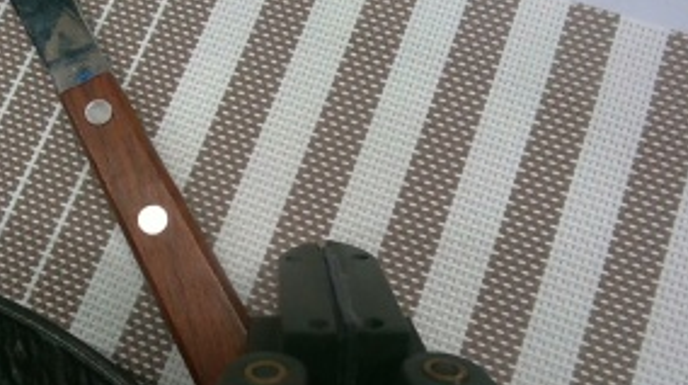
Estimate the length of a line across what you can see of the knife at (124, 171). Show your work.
Real size ≈ 1.2 cm
Edges: (101, 183), (155, 157)
Size in pixels = √((155 - 101)² + (183 - 157)²) = 60 px
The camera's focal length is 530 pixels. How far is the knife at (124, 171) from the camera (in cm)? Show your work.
Depth = focal length · real size / size in pixels = 530 · 1.2 / 60 = 10.6 cm
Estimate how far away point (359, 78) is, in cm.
12.0
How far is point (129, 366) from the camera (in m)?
0.11
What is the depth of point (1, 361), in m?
0.09
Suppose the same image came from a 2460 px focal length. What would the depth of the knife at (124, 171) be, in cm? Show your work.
Depth = focal length · real size / size in pixels = 2460 · 1.2 / 60 = 49.2 cm
